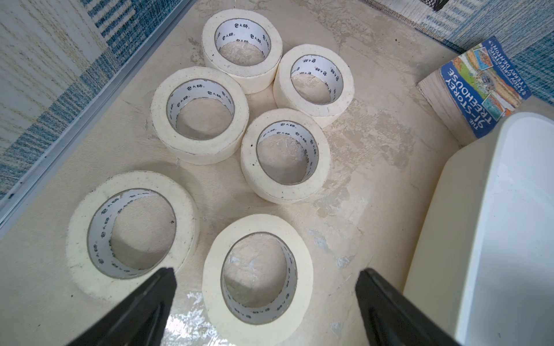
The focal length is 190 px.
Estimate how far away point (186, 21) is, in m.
0.314
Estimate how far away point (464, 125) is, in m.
0.318
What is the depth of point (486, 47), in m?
0.363
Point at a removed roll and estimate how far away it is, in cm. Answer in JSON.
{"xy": [193, 83], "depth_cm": 24.9}
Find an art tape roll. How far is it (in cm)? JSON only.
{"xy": [243, 25], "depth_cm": 29.4}
